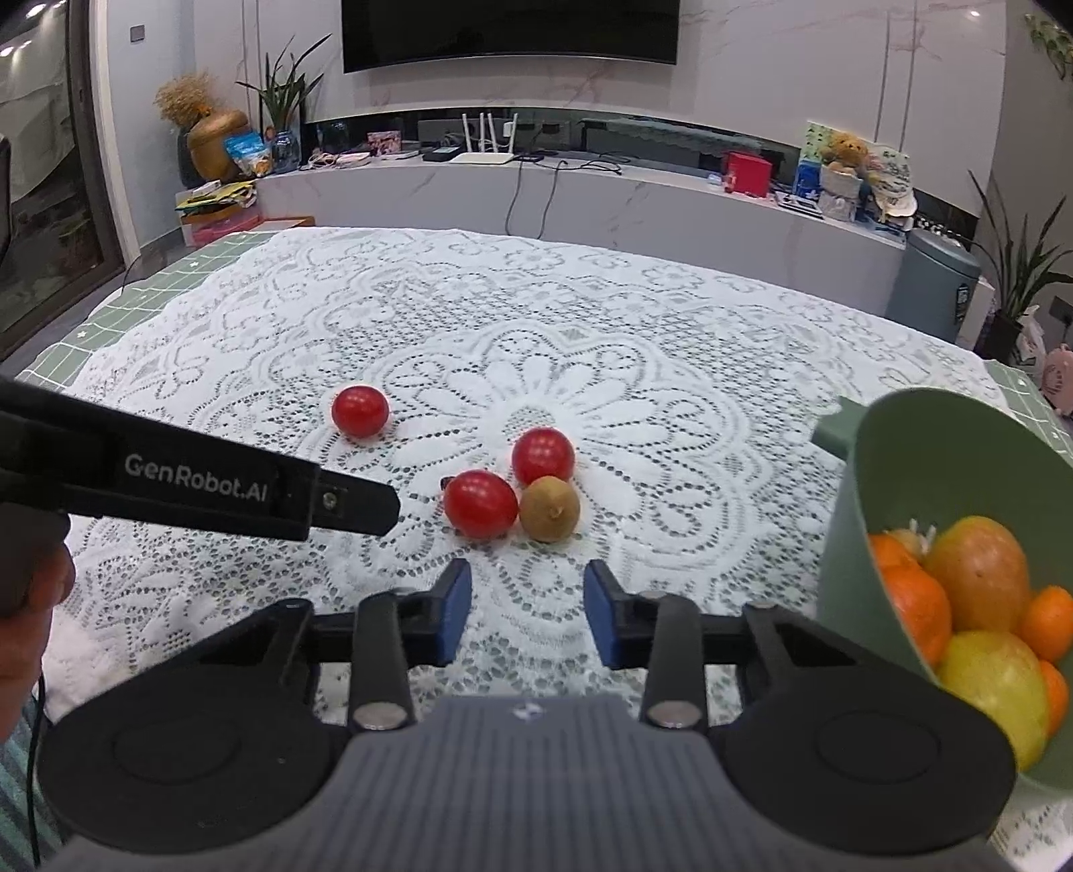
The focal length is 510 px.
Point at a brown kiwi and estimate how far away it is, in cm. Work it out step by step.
Position in the image: (550, 508)
Opposite edges: (549, 476), (549, 544)
Size in the image = 544 - 476 = 68 px
Actual size ≈ 2.9 cm
Distance = focal length · actual size / size in the image = 510 · 2.9 / 68 = 21.8 cm
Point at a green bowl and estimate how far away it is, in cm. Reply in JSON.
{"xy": [939, 457], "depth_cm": 18.7}
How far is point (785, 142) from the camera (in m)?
1.262
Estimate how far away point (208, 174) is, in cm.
166.0
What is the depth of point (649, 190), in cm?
131.4
